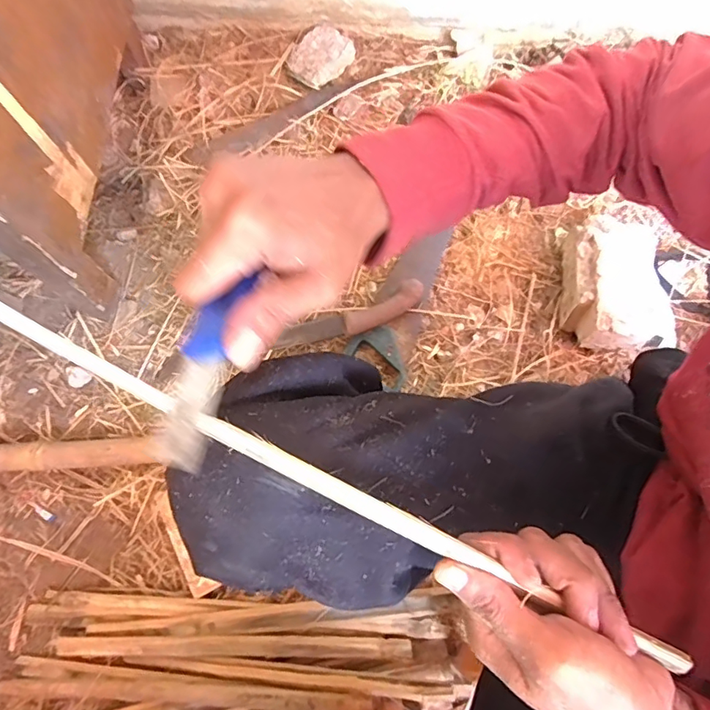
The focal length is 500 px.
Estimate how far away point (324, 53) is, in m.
0.86
